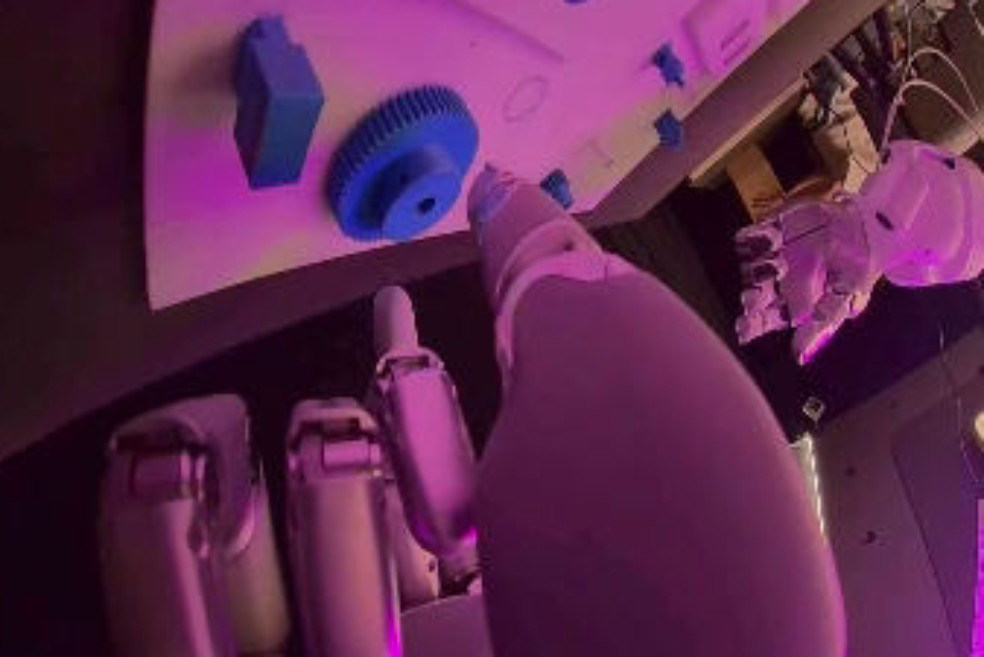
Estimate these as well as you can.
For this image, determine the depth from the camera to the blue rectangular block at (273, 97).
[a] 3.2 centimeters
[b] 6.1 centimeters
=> b
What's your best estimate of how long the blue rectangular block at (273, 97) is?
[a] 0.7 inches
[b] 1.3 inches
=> b
